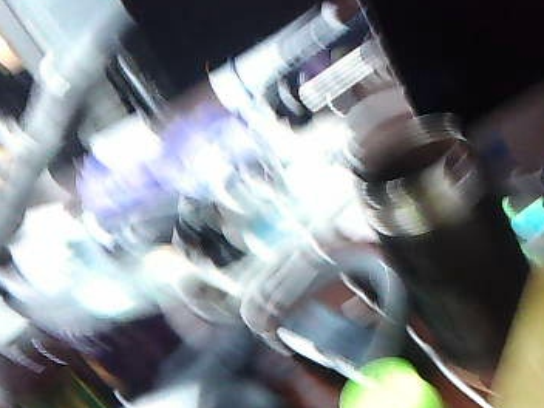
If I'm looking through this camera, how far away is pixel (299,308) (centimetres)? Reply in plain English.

From the lens, pixel (299,308) is about 60.6 centimetres away.

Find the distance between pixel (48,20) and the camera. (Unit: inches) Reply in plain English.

Seen from the camera, pixel (48,20) lies at a depth of 109.4 inches.

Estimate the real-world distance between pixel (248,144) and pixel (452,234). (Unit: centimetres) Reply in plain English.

The segment joining pixel (248,144) and pixel (452,234) has a length of 53.1 centimetres.

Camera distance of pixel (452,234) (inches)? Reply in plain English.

The distance from the camera to pixel (452,234) is 16.8 inches.

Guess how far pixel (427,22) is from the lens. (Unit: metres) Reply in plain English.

Pixel (427,22) appears at a camera distance of 0.452 metres.

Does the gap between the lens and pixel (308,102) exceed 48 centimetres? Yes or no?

Yes.

